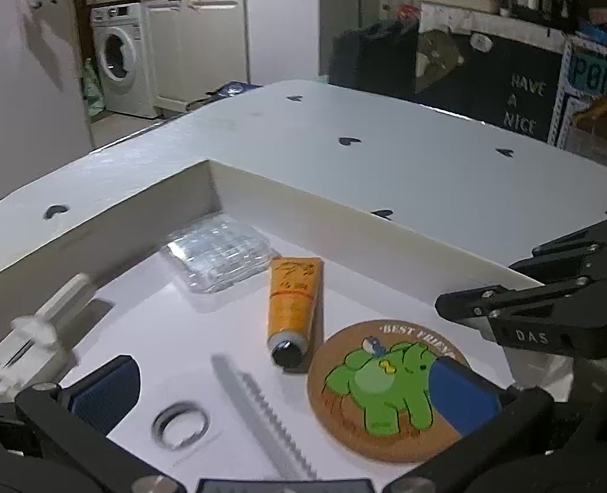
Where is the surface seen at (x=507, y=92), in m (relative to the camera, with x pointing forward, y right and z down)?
(1.461, 0.770, -0.580)

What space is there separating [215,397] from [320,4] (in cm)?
181.3

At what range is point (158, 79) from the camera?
2522mm

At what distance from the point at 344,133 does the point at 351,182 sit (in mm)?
139

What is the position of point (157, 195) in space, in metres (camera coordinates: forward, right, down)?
(0.343, -0.118, -0.042)

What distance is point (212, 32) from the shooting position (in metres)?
2.086

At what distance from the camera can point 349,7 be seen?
1.794 metres

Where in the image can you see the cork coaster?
(388, 389)

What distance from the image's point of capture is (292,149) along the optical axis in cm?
51.7

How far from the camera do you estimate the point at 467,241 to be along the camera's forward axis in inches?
14.50

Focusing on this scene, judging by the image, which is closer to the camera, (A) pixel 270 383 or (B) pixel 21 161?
(A) pixel 270 383

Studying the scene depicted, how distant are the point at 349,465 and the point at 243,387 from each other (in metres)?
0.072

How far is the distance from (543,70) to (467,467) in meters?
1.645

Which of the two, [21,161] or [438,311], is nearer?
[438,311]

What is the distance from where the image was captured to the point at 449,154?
0.515 metres

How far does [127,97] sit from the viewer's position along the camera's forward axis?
2.746m

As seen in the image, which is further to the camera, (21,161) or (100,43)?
(100,43)

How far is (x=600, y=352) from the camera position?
0.160 m

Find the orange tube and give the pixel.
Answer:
[293, 308]
